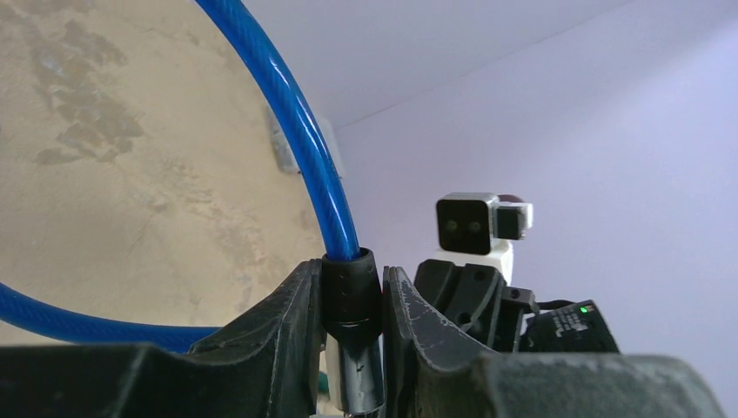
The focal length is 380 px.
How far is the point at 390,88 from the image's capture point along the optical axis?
85.5 cm

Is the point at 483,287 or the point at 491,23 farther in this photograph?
the point at 491,23

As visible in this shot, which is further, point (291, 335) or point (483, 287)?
point (483, 287)

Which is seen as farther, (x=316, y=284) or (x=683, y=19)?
(x=683, y=19)

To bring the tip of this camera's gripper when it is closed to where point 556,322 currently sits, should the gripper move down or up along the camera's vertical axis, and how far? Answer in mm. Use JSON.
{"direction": "down", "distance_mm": 56}

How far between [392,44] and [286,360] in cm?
74.1

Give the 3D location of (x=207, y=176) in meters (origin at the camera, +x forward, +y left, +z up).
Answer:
(0.468, 0.208, 0.043)

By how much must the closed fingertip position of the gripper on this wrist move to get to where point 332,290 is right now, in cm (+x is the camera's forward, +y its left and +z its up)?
(-1.7, 0.7, -0.3)

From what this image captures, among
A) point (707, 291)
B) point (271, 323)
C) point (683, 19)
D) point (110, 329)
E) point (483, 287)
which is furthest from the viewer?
point (683, 19)

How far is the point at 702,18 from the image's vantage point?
712 mm

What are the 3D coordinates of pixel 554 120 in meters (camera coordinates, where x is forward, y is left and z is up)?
(0.765, -0.371, 0.184)

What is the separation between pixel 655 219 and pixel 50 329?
2.652 feet

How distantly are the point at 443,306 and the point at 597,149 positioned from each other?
649mm

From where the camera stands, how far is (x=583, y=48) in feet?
2.559

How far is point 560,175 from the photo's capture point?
0.734m

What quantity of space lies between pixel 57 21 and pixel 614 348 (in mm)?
535

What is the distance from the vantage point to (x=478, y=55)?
81.6 cm

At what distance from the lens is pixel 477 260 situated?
0.844 ft

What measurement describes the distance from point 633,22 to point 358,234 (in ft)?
2.373

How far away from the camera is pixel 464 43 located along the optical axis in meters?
0.771

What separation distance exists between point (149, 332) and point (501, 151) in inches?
29.64

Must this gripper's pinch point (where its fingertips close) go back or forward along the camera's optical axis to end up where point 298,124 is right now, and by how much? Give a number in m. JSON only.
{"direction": "back", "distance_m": 0.029}

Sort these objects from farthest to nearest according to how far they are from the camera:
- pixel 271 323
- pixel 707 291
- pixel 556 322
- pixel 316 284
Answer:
pixel 707 291
pixel 556 322
pixel 316 284
pixel 271 323

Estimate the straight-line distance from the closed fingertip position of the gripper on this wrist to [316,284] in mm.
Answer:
27

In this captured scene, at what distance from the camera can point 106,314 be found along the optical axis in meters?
0.301

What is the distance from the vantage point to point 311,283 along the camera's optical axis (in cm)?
11.9

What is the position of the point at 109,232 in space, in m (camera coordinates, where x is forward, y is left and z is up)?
(0.325, 0.231, -0.020)
